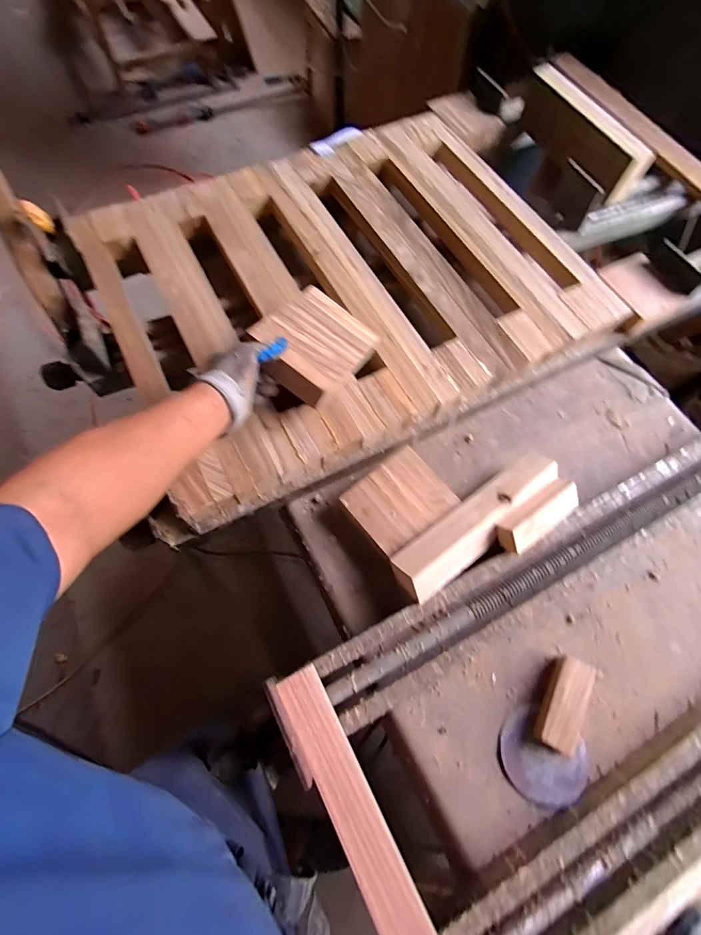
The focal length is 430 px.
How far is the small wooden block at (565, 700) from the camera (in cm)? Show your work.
Edge pixels: (577, 659), (553, 750)
True span ≈ 13.5 cm
Apparent span = √((577 - 553)² + (750 - 659)²) = 94 px
Depth = focal length × true span / apparent span = 430 × 13.5 / 94 = 61.8 cm
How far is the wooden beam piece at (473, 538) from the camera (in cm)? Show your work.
Edge pixels: (401, 584), (555, 462)
True span ≈ 30.5 cm
Apparent span = √((555 - 401)² + (584 - 462)²) = 196 px
Depth = focal length × true span / apparent span = 430 × 30.5 / 196 = 66.9 cm
